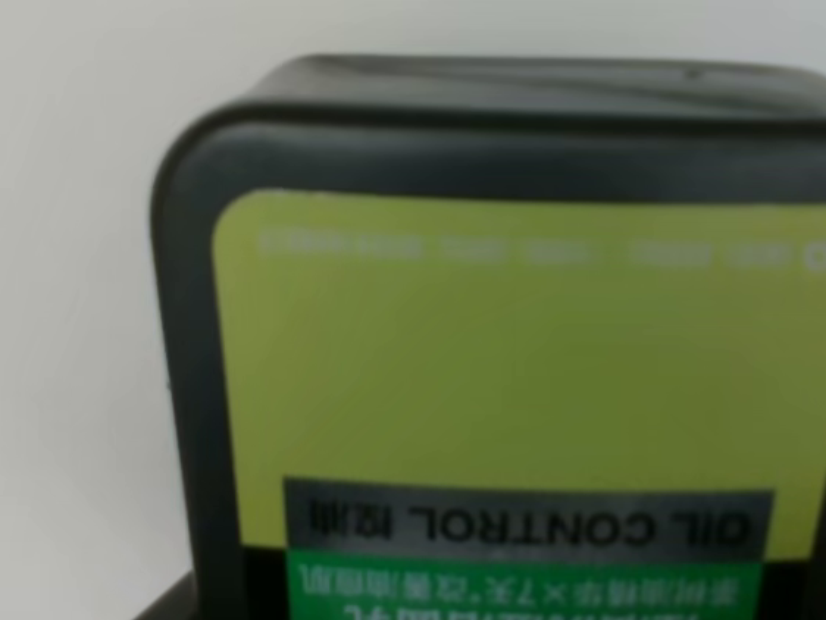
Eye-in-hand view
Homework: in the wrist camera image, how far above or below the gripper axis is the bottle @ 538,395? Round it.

up by 4 centimeters

